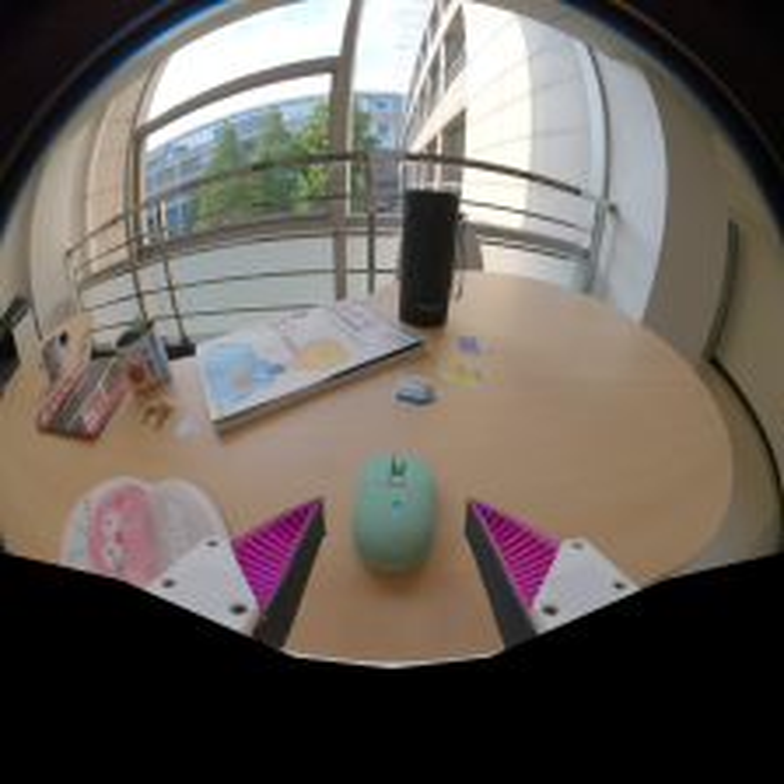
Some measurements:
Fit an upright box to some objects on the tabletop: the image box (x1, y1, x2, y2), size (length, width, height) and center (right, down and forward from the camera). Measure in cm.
1. green computer mouse: [354, 452, 434, 570], [8.9, 5.6, 3.5], [0.1, 8.5, 20.8] cm

